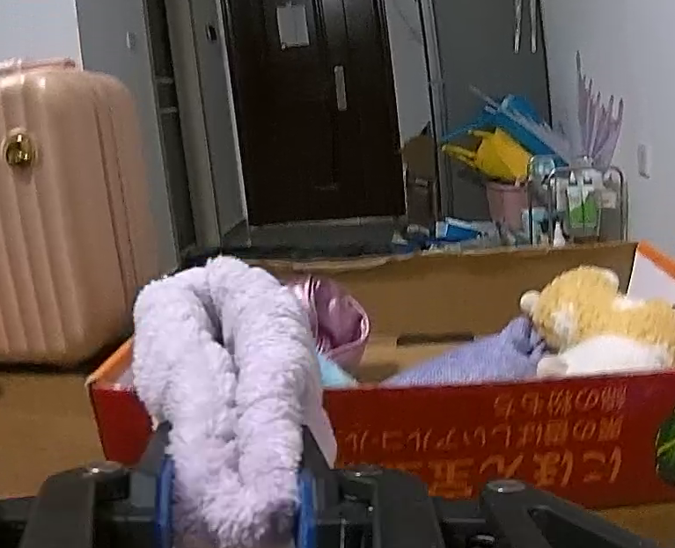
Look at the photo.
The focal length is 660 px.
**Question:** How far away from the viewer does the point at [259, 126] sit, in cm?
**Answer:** The camera is 483.0 centimeters from the point at [259, 126].

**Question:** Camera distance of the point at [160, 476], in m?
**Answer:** About 0.105 meters.

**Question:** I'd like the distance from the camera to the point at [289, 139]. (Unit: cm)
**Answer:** About 484.2 centimeters from the camera.

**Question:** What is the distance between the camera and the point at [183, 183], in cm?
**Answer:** Roughly 396.8 centimeters.

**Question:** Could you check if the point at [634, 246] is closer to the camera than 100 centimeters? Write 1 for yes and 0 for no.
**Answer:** 1

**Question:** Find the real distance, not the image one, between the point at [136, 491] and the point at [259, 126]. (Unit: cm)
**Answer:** That's roughly 490.0 centimeters.

